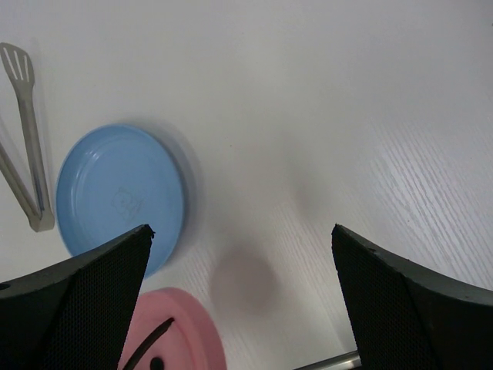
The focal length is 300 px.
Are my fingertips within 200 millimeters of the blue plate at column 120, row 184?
no
